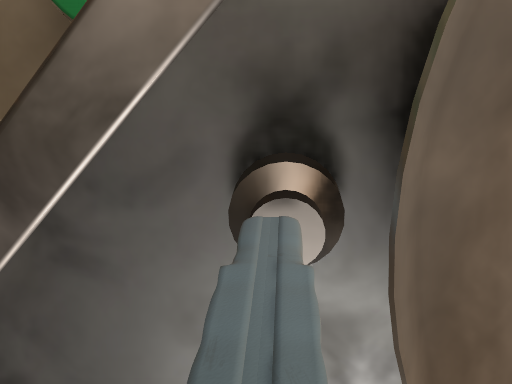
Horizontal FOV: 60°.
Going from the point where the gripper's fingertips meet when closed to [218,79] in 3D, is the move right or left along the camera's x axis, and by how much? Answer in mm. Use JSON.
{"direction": "left", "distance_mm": 22}

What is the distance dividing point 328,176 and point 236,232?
4.8cm

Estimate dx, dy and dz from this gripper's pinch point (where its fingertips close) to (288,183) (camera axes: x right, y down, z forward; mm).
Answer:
(8, -20, 19)

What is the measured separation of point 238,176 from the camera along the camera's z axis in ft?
0.688

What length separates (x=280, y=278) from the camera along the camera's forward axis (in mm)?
121

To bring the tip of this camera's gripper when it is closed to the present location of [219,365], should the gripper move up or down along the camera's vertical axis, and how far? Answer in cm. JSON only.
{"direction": "down", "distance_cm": 1.8}

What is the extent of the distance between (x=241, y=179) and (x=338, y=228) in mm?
48

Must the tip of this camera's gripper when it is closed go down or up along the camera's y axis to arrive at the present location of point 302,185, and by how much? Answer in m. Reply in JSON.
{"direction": "up", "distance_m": 0.020}

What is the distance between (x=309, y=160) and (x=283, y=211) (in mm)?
34

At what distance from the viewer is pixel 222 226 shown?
0.219 m

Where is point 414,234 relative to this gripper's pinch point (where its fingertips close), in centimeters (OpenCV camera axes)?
(5.5, -0.1, 0.3)

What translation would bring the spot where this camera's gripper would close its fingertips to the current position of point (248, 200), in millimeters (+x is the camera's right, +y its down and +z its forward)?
(-9, -13, 23)

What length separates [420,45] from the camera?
0.186 metres

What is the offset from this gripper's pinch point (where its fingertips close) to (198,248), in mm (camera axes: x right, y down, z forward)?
(-35, 12, 56)

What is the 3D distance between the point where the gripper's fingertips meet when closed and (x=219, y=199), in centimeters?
5.4

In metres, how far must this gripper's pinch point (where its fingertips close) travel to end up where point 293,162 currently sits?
0.038

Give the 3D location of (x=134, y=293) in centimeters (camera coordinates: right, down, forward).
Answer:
(-6.4, 5.4, 23.5)

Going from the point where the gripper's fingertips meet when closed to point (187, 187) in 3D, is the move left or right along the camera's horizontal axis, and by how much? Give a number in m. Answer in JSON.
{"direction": "left", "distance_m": 0.039}

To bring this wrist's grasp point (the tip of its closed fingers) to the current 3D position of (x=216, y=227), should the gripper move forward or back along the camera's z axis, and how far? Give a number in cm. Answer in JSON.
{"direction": "forward", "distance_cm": 5.2}

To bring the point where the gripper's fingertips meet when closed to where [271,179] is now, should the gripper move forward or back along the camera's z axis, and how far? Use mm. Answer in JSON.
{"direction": "forward", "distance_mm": 20}
